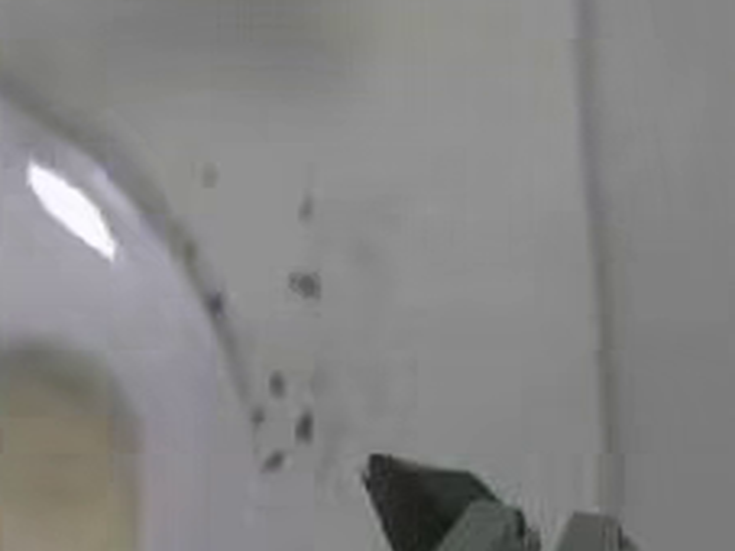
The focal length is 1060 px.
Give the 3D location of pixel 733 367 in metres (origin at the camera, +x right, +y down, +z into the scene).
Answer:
(0.142, 0.036, 0.475)

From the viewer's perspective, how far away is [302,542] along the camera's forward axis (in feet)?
1.33

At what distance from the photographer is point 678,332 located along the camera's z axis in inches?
19.57

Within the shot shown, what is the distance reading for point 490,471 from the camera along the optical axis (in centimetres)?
45.3

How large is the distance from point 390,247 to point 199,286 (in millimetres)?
96

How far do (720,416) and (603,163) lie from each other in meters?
0.12

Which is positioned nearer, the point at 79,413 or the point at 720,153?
the point at 79,413

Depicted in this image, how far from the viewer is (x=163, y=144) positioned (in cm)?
38.2

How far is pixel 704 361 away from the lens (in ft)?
1.60

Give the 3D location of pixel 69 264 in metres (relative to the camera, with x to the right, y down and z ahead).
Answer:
(-0.102, -0.004, 0.354)

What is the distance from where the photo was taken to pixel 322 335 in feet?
1.37

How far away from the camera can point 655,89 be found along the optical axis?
508 mm

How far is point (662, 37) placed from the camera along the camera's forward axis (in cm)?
50.7

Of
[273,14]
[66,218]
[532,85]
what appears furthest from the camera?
[532,85]

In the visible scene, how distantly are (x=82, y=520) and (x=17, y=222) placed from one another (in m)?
0.10

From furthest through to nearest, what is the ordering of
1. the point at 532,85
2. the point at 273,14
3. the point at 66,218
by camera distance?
the point at 532,85
the point at 273,14
the point at 66,218

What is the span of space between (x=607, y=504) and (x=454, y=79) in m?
0.19

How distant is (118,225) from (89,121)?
1.46 inches

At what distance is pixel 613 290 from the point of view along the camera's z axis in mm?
495

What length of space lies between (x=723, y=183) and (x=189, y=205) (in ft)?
0.77

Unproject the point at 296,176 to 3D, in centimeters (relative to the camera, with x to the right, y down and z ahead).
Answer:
(-2.9, -3.8, 41.7)

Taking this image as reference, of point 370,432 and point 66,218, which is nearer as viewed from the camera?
point 66,218

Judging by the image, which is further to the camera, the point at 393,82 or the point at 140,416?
the point at 393,82
